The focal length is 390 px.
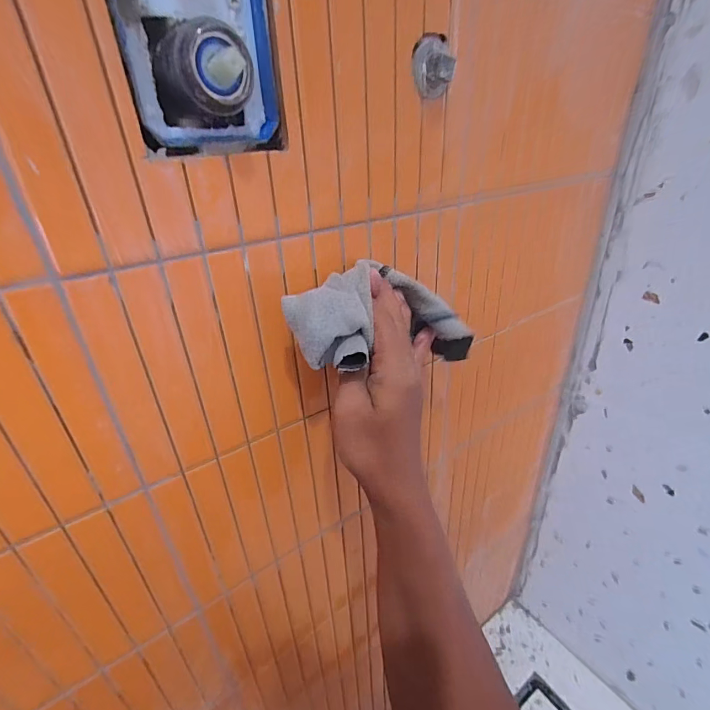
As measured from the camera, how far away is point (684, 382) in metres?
0.49

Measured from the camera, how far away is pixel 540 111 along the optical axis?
1.180 feet

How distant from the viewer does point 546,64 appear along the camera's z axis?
1.122 ft

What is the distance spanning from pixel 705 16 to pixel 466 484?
567 mm

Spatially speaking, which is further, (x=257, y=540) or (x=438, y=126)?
(x=257, y=540)

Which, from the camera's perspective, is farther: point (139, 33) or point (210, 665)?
point (210, 665)

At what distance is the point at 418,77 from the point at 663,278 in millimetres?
395

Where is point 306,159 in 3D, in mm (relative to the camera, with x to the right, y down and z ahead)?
(-31, -124, 249)

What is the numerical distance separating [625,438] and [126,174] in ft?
2.20

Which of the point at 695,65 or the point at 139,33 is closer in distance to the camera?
the point at 139,33

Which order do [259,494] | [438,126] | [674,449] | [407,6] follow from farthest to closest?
[674,449], [259,494], [438,126], [407,6]

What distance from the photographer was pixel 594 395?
592mm

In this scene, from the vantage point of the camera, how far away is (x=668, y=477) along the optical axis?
0.54 meters

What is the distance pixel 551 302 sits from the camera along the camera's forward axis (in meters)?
0.51

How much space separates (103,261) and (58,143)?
0.177 feet

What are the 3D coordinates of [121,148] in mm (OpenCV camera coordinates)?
(-114, -101, 193)

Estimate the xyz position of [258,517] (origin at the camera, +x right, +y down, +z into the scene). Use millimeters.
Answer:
(-84, 141, 342)

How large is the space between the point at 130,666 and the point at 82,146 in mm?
384

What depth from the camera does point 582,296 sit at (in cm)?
54.9

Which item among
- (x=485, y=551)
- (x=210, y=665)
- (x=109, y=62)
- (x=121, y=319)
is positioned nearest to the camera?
(x=109, y=62)

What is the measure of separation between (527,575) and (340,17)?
98.0cm

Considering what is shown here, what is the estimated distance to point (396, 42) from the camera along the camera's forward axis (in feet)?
0.84

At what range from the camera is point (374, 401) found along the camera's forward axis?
0.839 ft
